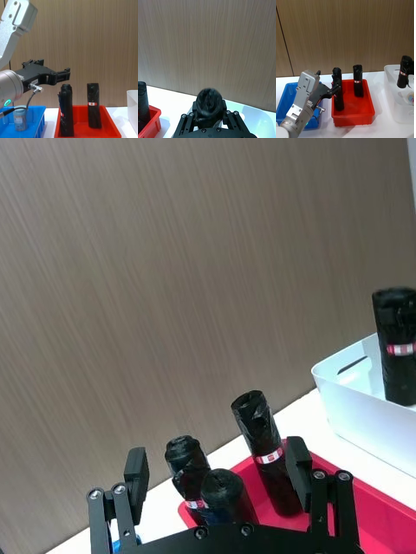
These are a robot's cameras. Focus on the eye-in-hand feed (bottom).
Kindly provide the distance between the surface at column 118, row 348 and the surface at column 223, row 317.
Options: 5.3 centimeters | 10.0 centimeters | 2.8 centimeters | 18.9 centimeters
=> 18.9 centimeters
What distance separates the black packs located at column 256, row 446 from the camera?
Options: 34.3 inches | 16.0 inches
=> 16.0 inches
